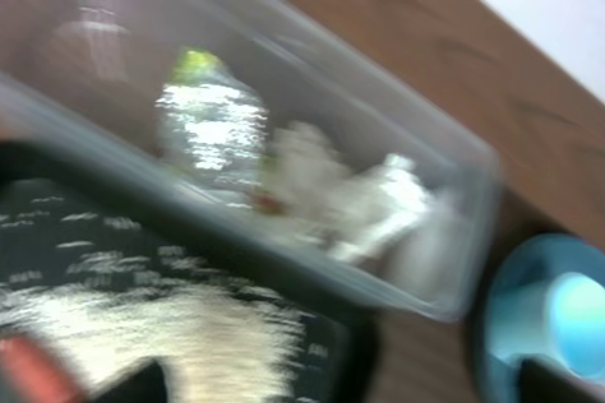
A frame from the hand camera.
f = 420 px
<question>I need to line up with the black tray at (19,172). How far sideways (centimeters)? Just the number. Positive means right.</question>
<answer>-19.3</answer>
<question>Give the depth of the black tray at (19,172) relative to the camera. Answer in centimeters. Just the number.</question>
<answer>24.8</answer>
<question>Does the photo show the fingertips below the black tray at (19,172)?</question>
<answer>yes</answer>
